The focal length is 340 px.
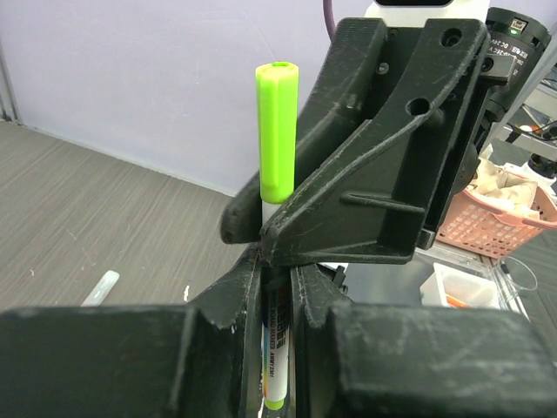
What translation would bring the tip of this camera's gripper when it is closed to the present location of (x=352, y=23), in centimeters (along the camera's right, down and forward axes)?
(3.7, -10.5, 1.0)

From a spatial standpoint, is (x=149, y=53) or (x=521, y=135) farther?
(x=521, y=135)

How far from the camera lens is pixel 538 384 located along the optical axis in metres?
0.03

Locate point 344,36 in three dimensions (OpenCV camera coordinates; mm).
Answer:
(31, -82, 160)

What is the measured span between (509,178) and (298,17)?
2.337ft

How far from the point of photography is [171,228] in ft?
2.28

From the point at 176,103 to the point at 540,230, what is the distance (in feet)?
2.93

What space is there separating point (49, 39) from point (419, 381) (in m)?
0.89

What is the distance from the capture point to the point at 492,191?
2.788ft

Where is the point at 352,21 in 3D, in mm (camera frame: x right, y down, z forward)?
(35, -90, 160)

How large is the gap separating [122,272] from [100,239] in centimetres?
8.4

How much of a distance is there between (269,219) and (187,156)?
2.477 feet

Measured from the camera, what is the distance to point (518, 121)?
0.79m

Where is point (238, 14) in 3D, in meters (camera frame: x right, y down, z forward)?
(-0.073, -0.352, 0.609)

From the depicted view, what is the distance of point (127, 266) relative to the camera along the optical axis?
606 mm

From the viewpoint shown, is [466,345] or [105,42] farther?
[105,42]

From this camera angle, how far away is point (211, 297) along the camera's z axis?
0.09 meters

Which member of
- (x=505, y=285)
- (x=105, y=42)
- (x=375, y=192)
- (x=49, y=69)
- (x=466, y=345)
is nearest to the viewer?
(x=466, y=345)

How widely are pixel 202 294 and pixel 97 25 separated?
0.76 m

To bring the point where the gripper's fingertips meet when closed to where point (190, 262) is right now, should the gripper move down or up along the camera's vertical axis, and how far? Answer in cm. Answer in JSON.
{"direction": "down", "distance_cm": 8.2}

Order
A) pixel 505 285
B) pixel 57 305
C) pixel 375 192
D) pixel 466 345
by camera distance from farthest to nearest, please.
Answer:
pixel 505 285, pixel 57 305, pixel 375 192, pixel 466 345

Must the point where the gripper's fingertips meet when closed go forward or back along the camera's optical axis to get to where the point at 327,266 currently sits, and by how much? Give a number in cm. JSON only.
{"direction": "forward", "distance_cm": 39.8}

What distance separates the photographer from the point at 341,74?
15.2cm

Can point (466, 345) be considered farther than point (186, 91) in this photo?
No

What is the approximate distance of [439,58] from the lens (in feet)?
0.43

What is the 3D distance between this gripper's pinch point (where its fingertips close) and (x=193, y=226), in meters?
0.59

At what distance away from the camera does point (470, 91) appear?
0.14 meters
